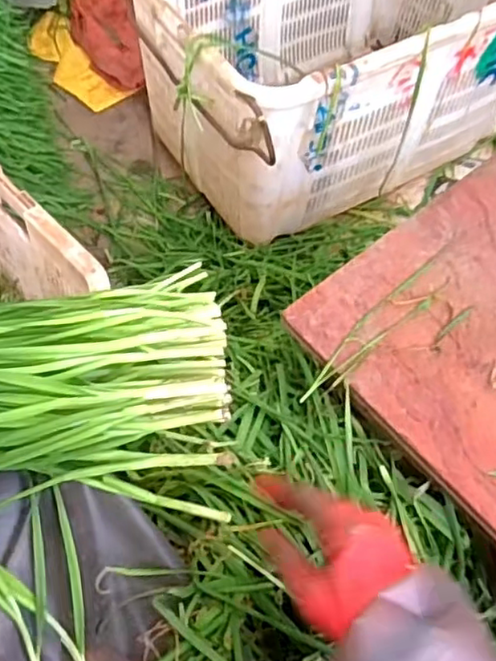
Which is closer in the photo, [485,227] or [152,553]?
[152,553]

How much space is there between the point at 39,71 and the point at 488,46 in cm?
88.8

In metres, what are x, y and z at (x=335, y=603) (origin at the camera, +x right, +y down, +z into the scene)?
(0.051, 0.162, 0.368)

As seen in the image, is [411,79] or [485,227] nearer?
[485,227]

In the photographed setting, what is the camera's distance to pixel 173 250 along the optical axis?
1.14 metres

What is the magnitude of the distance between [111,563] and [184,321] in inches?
7.86

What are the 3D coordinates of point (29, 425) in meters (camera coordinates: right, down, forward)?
(-0.130, 0.057, 0.359)

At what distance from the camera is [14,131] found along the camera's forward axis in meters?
1.04

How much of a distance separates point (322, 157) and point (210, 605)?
754mm

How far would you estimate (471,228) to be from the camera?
735mm

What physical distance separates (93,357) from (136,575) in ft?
0.64

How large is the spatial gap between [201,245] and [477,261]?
567mm

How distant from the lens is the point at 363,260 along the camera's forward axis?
68.8cm

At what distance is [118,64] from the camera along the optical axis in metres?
1.36

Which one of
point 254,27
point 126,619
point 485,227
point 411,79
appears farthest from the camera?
point 254,27

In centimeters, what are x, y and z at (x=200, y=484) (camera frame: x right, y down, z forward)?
(-4.5, 14.4, 57.2)

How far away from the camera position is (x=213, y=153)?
3.432 feet

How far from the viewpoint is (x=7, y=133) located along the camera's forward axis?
1.03 meters

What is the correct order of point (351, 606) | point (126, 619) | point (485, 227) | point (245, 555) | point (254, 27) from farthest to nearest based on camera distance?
point (254, 27)
point (485, 227)
point (245, 555)
point (126, 619)
point (351, 606)

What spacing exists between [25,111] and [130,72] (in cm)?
36.2

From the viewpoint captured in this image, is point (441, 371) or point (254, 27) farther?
point (254, 27)

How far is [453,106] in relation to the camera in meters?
1.15

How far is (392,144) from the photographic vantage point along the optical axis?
1091 mm
